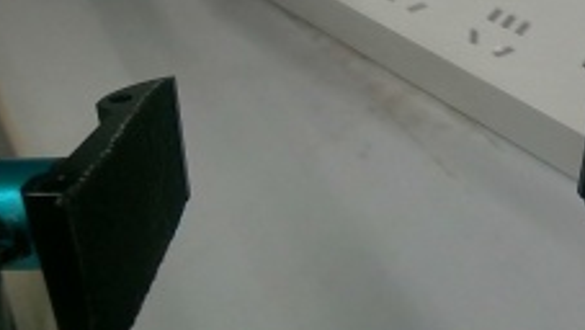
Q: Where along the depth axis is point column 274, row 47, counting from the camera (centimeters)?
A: 27.5 cm from the camera.
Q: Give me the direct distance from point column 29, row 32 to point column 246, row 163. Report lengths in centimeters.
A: Just about 16.2 cm.
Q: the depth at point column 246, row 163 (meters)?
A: Maybe 0.245 m.
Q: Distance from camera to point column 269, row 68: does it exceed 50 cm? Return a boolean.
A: false
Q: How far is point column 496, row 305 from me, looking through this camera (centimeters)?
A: 19.3 cm from the camera.
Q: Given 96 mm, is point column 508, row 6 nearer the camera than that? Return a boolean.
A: false
